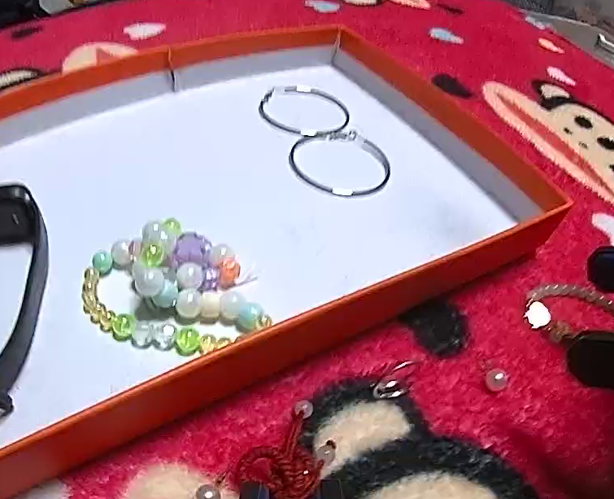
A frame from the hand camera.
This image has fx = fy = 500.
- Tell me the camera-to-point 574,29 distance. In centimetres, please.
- 70 cm
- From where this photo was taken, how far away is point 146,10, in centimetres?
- 44 cm
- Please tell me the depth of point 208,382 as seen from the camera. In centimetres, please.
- 15 cm
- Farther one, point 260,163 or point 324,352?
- point 260,163
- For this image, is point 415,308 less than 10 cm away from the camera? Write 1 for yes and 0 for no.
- 0
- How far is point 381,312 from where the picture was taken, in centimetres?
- 19 cm
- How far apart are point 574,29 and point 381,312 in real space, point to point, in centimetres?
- 77 cm
